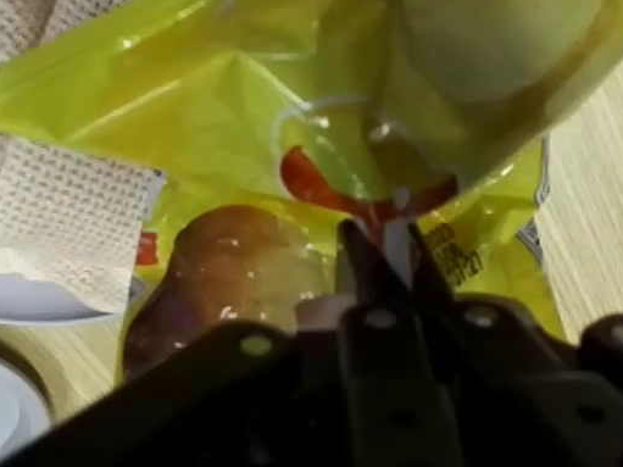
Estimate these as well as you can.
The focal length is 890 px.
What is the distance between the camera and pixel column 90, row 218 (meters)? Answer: It's 0.321 meters away.
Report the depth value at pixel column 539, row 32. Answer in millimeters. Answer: 153 millimeters, roughly.
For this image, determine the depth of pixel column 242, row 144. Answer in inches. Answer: Roughly 6.4 inches from the viewpoint.
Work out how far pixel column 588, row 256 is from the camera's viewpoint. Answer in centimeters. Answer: That's 42.7 centimeters.
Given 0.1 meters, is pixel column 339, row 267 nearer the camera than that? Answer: No
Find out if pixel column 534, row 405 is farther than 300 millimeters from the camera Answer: No
